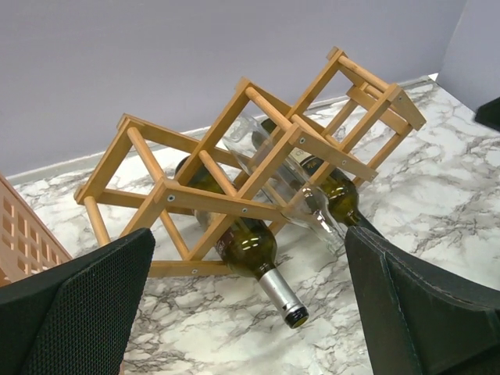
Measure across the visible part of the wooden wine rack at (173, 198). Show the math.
Actual size ~ 39.1 cm
Edges: (100, 244), (364, 69)
Size in pixels = sqrt((364 - 100)**2 + (244 - 69)**2) = 317 px
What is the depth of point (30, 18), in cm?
48.9
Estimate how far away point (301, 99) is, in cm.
49.7
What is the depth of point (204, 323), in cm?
46.2
